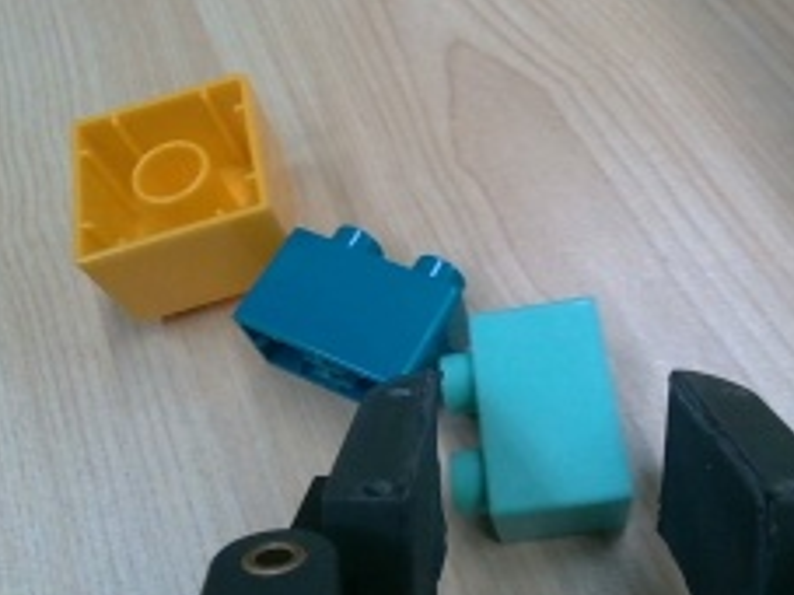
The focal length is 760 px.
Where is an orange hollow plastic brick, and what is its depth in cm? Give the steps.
Pixel: (180, 183)
Edge pixels: (147, 104), (204, 303)
Apparent size = sqrt((204 - 147)^2 + (303 - 104)^2) = 207 px
Physical size: about 3.6 cm
Depth = focal length * physical size / apparent size = 760 * 3.6 / 207 = 13.2 cm
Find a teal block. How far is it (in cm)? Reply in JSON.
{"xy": [547, 477], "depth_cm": 8.8}
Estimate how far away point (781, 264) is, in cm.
13.0
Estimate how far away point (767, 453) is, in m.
0.07
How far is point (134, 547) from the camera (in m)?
0.12
